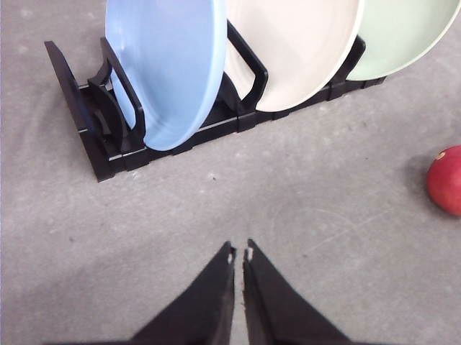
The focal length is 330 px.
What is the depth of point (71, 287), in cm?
27.9
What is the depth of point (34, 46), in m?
0.412
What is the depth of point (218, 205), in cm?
33.8
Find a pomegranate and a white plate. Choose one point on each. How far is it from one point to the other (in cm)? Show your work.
Pomegranate: at (446, 181), depth: about 34.4 cm
White plate: at (295, 44), depth: about 35.9 cm
Gap across the image: about 21.6 cm
Depth gap = 35.9 - 34.4 = 1.5 cm
Distance = sqrt(gap across the image^2 + depth gap^2) = sqrt(21.6^2 + 1.5^2) = 21.7 cm
